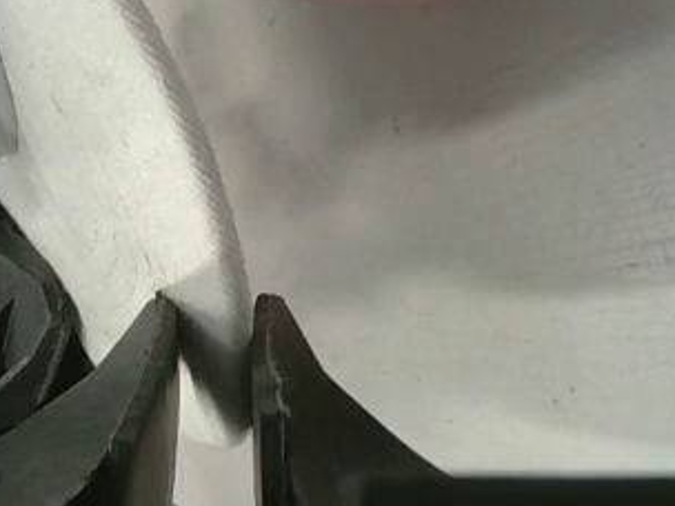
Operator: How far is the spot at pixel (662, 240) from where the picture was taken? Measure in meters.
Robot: Its depth is about 0.211 m.
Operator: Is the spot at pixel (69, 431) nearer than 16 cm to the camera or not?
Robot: yes
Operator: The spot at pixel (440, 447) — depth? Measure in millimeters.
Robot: It's roughly 351 mm from the lens.
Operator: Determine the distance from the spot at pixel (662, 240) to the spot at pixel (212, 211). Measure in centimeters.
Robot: Around 13.3 cm.
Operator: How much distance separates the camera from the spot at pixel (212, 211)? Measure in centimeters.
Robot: The camera is 11.6 cm from the spot at pixel (212, 211).
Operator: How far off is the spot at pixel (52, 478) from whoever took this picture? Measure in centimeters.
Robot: 7.1 cm from the camera.
